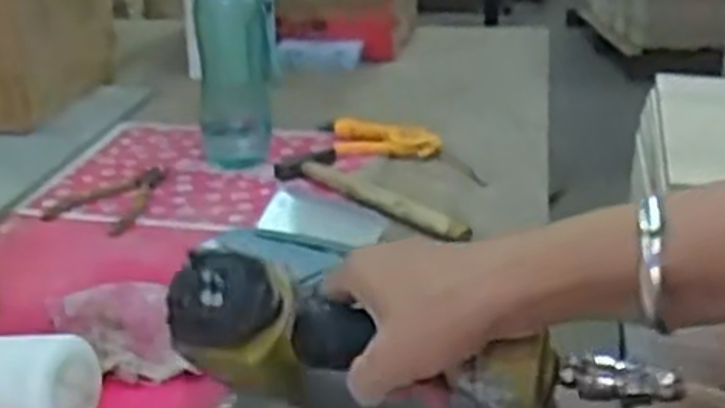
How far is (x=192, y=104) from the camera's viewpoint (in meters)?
1.33

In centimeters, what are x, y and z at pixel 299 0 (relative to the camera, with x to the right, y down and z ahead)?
(-9.6, -30.7, 145.9)

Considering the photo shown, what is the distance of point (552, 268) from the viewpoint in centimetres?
44.2

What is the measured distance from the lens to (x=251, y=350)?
49.6cm

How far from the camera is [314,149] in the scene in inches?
44.23

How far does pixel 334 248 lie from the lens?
2.723 feet

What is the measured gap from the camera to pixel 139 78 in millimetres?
1382

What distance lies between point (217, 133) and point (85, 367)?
1.579 ft

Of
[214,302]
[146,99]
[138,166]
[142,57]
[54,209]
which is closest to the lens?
[214,302]

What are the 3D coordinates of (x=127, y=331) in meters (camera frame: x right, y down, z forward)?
(-0.169, 0.092, 0.691)

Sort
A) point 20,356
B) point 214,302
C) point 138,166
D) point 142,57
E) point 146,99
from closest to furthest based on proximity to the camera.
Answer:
point 214,302 < point 20,356 < point 138,166 < point 146,99 < point 142,57

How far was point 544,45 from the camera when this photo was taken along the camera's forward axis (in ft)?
5.09

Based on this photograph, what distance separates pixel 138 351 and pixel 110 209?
0.30 metres

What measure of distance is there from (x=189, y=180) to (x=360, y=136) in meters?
0.21

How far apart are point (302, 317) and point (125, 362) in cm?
21.9

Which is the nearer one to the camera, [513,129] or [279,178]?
[279,178]

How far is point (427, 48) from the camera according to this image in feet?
4.83

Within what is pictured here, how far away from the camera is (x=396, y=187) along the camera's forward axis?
94.5 cm

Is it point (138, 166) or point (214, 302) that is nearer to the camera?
point (214, 302)

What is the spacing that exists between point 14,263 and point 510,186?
0.49 metres

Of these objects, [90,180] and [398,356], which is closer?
[398,356]

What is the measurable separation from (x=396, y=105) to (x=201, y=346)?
875mm

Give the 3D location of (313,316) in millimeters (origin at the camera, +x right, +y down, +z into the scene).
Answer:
(-26, 59, 513)
